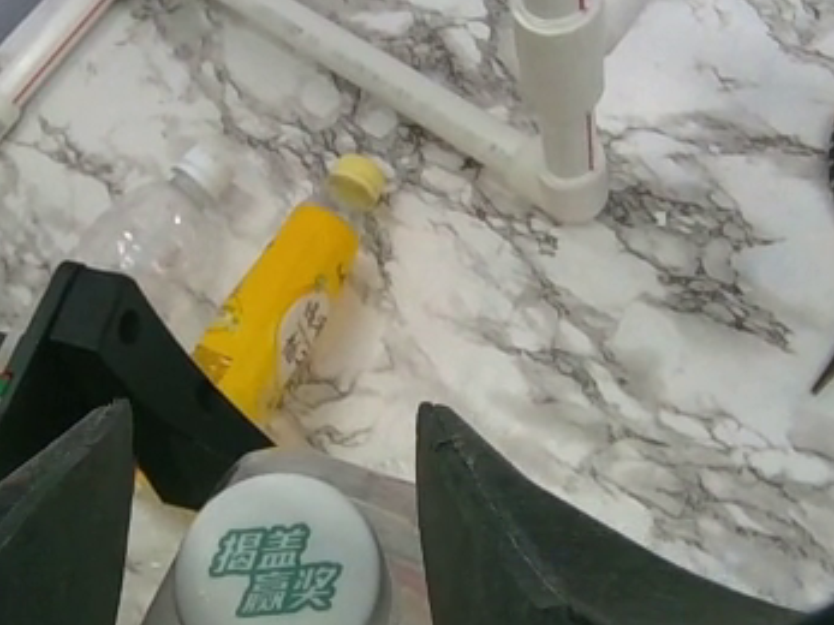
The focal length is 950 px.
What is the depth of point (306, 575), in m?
0.129
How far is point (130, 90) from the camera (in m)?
0.640
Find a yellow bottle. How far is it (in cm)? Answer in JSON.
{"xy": [255, 347], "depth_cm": 45.7}
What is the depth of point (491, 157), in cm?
50.8
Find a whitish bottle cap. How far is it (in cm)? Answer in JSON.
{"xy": [282, 585], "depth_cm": 12.8}
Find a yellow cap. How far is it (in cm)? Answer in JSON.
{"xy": [356, 179], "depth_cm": 51.9}
